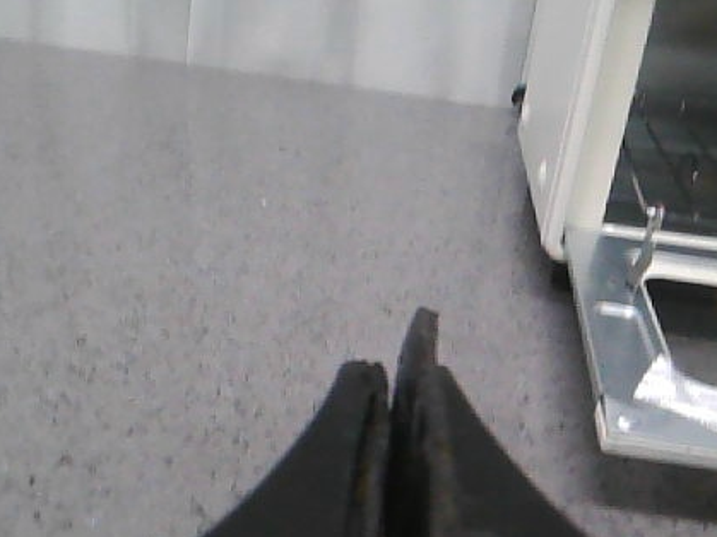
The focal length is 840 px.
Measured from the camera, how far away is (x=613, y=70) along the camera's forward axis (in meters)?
0.374

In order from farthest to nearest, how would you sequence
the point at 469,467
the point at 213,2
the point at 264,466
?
the point at 213,2 > the point at 264,466 > the point at 469,467

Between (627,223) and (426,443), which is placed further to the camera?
(627,223)

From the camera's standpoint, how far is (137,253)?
434 millimetres

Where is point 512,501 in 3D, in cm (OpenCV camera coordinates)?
(1.5, 2.3, 8.3)

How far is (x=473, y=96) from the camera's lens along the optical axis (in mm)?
778

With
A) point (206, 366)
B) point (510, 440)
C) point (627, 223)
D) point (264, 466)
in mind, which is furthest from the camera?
point (627, 223)

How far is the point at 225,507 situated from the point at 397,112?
0.493 metres

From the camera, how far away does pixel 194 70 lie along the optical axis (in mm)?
772

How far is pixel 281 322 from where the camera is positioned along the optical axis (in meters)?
0.386

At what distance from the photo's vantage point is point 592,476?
308 millimetres

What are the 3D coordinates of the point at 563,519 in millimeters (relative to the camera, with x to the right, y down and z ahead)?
(19, 24, 80)

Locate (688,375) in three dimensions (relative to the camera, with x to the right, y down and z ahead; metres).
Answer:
(0.148, 0.048, 0.373)

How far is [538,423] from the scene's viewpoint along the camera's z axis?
0.334 metres

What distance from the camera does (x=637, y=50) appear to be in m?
0.368

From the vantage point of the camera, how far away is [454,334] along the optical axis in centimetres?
39.0

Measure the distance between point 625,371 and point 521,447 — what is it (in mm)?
49

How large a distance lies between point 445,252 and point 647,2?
173mm

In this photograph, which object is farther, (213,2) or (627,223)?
(213,2)

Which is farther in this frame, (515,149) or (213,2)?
(213,2)

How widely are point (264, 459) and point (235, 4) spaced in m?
0.563

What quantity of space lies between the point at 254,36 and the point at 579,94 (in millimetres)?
462

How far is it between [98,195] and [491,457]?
1.444 ft
